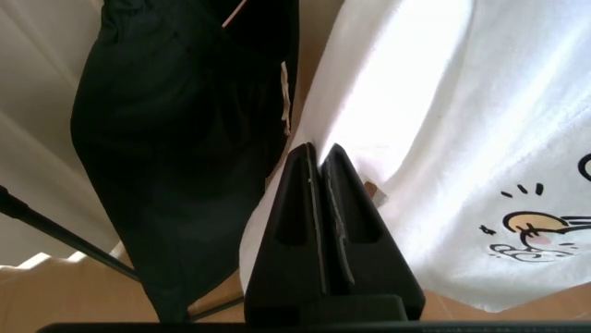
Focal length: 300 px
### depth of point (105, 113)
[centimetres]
Depth: 24.6 centimeters.

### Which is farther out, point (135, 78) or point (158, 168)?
Point (158, 168) is further.

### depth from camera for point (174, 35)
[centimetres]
I'd estimate 25.4 centimeters.

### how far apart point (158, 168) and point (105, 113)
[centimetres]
I get 6.9 centimeters.

